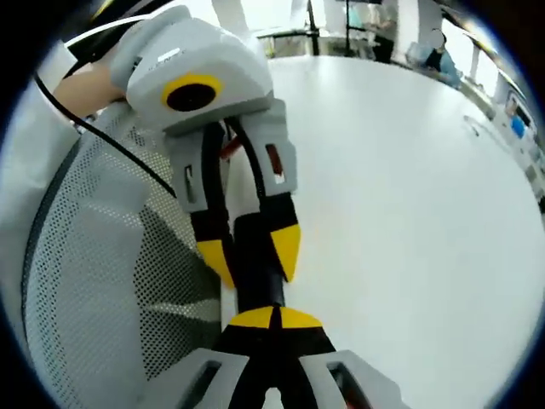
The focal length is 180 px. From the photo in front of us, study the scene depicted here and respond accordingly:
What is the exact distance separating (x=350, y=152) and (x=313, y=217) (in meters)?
0.104

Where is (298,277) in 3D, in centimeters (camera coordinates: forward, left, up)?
(14.3, -2.1, -4.9)

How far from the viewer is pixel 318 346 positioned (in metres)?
0.057

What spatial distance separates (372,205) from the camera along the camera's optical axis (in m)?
0.161

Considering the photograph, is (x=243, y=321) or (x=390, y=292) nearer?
(x=243, y=321)

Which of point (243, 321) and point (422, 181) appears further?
point (422, 181)

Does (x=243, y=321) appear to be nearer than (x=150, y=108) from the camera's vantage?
No

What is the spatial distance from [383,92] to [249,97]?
15.49 inches

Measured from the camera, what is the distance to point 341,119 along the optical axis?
0.753 ft

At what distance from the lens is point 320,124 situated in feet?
0.747

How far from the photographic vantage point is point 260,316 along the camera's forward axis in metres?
0.087

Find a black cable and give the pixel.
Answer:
(109,139)

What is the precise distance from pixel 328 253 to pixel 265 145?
3.99 inches

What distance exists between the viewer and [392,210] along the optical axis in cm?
15.5

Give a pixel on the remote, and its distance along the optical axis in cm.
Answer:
(255, 282), 12.9 cm

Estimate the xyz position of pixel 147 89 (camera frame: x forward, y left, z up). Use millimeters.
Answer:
(46, 52, 54)

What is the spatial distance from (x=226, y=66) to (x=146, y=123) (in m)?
0.055

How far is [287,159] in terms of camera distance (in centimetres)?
10.8

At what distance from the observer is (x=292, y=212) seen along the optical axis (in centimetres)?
11.5

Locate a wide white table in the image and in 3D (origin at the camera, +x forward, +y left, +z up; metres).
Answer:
(410,214), at (0.149, -0.144, 0.004)
